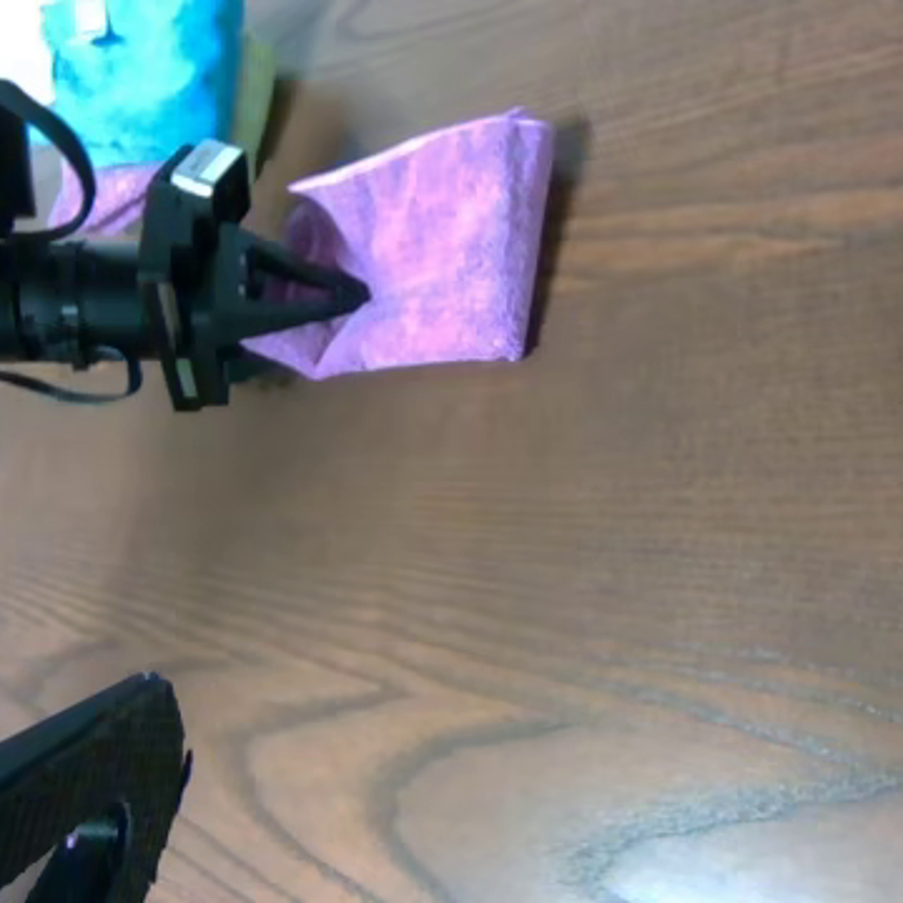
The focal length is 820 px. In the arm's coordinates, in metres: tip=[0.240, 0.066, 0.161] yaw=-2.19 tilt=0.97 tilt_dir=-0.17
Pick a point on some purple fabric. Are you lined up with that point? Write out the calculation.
Purple fabric: at (422, 216)
Where the gripper would land, going straight down: (898, 783)
Gap right in the picture ≈ -0.170 m
Gap up in the picture ≈ 0.245 m
Picture right, in the arm's axes = (cos(yaw), sin(yaw)) = (cos(-2.19), sin(-2.19)) = (-0.580, -0.814)
Picture up, in the arm's axes = (-sin(yaw), cos(yaw)) = (0.814, -0.580)
Move = gap right × picture right + gap up × picture up = -0.170 × (-0.580, -0.814) + 0.245 × (0.814, -0.580) = (0.298, -0.004) m
Goal = tip + move = (0.240, 0.066) + (0.298, -0.004) = (0.538, 0.062) m
Length of the move = √(0.298² + (-0.004)²) = 0.298 m
Lined up (within 0.02 m)? 0.298 ≥ 0.02, so no
